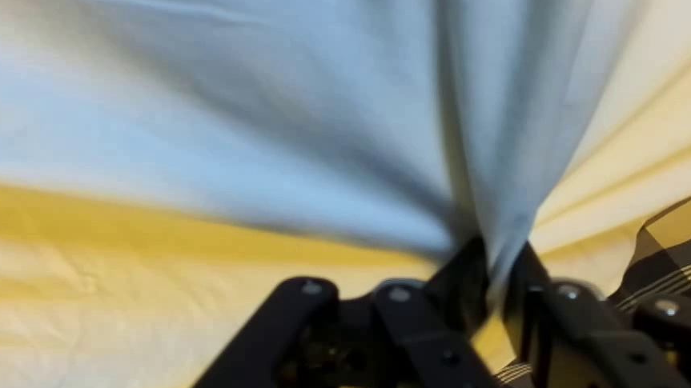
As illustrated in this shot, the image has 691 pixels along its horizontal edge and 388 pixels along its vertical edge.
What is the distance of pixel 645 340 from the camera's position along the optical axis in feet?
0.324

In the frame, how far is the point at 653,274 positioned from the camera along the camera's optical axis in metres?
0.787

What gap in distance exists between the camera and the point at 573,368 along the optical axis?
105mm

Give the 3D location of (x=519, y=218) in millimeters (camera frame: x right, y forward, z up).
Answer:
(45, 151, -6)

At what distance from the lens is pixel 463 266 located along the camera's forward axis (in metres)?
0.137

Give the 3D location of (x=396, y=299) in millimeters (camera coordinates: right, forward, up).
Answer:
(11, 119, -22)

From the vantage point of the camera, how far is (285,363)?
10.2cm

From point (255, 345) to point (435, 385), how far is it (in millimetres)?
34

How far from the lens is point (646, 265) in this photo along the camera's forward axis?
77.6 centimetres

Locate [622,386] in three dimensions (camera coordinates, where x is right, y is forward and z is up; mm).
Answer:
(43, 88, -30)

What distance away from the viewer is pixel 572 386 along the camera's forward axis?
0.350 ft

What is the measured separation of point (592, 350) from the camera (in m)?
0.098

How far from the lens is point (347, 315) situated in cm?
11.9
